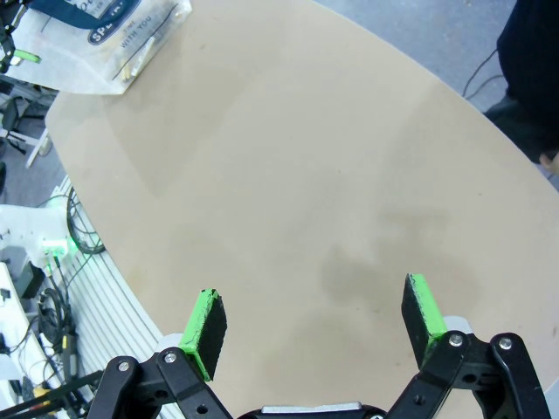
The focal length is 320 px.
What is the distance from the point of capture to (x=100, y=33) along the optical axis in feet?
1.50

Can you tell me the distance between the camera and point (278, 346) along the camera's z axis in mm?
436

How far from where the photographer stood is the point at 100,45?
1.564 feet

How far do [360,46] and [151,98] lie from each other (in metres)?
0.39

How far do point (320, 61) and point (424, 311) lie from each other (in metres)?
0.46

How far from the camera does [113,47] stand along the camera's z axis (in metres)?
0.50

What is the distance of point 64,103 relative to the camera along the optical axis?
64.2 centimetres

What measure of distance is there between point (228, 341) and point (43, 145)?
79.67 inches

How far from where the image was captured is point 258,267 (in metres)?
0.46

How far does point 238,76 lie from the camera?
0.50m

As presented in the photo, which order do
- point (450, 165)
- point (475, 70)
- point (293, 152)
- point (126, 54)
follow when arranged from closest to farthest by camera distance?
1. point (450, 165)
2. point (293, 152)
3. point (126, 54)
4. point (475, 70)

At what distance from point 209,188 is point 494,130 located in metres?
0.45

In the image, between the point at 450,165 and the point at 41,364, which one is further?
the point at 41,364

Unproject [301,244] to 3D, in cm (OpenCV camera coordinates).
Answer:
(3.0, 4.0, 44.0)

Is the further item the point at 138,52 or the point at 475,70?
the point at 475,70

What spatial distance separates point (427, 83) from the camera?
0.41m

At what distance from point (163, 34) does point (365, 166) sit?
496 millimetres

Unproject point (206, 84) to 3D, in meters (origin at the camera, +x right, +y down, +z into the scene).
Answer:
(-0.130, -0.232, 0.515)

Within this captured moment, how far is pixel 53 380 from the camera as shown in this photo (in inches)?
27.94

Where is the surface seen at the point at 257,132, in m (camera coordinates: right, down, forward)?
(-0.035, -0.129, 0.476)

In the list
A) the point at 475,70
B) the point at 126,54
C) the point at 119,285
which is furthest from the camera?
the point at 475,70

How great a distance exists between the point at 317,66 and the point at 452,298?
39.7 centimetres

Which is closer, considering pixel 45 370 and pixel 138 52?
pixel 138 52
